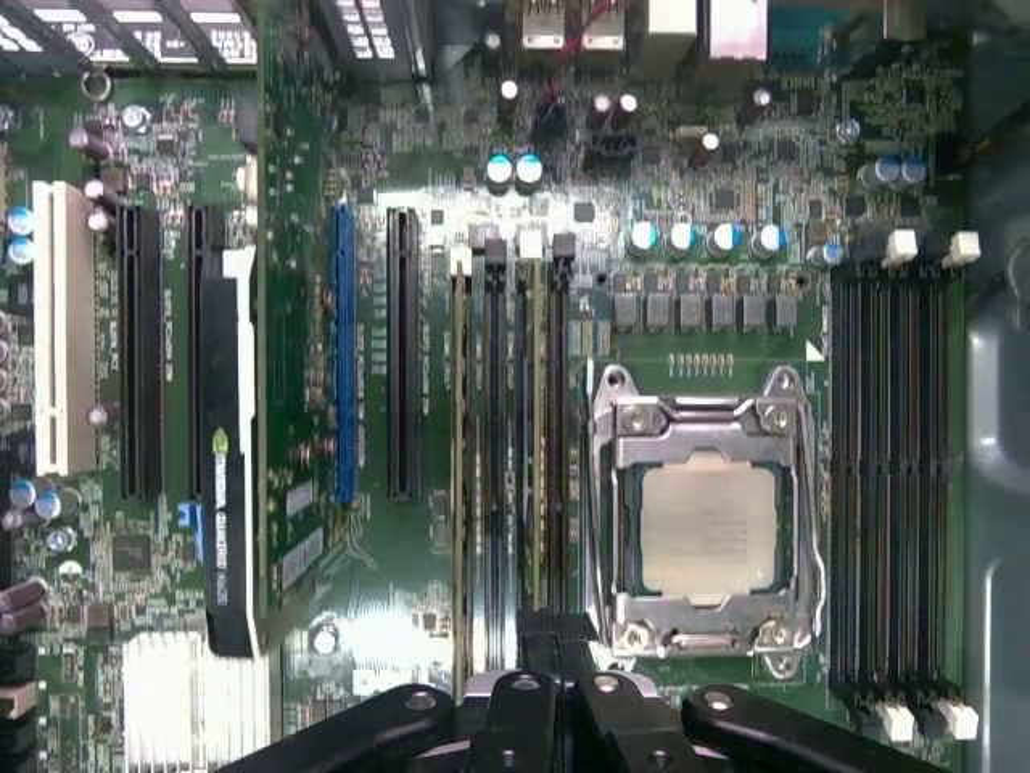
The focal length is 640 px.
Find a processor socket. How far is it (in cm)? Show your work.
Position in the image: (702, 559)
Opposite edges: (703, 653), (705, 396)
Size in the image = √((705 - 703)² + (653 - 396)²) = 257 px
True size ≈ 8.3 cm
Distance = focal length · true size / size in the image = 640 · 8.3 / 257 = 20.7 cm
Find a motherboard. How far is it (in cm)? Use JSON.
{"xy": [383, 369], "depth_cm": 20.4}
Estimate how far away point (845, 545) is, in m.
0.208
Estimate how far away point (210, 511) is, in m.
0.134
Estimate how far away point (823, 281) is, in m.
0.210
